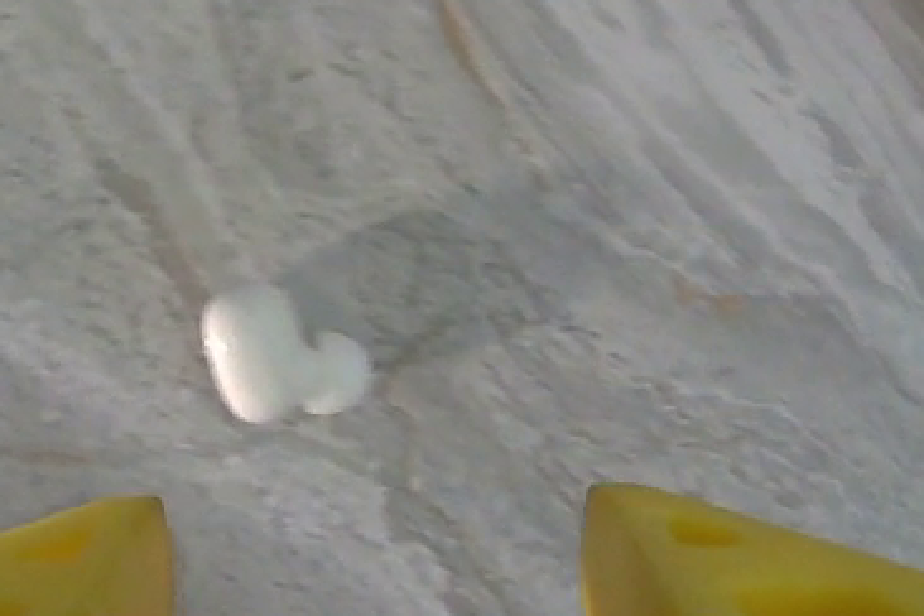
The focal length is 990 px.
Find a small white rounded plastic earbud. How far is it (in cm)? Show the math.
Location: (271, 372)
Opposite edges: (207, 359), (358, 342)
Size in pixels = √((358 - 207)² + (359 - 342)²) = 152 px
Real size ≈ 2.4 cm
Distance from the camera = focal length × real size / size in pixels = 990 × 2.4 / 152 = 15.6 cm
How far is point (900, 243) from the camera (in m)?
0.165
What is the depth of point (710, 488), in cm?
16.9
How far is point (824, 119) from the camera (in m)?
0.161
